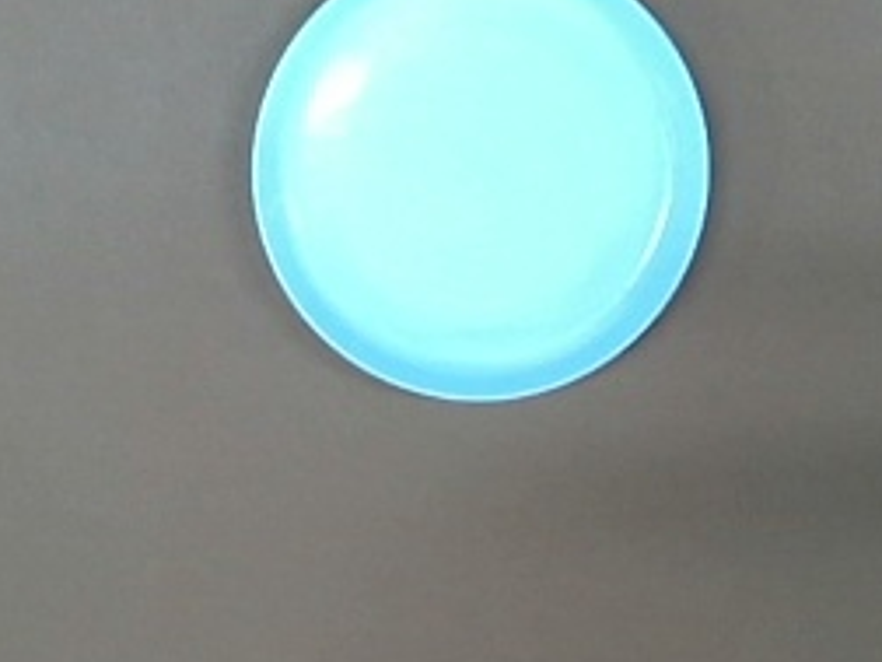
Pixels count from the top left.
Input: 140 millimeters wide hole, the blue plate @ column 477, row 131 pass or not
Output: no
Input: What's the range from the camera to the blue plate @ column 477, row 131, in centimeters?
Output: The blue plate @ column 477, row 131 sits about 56.1 centimeters away.
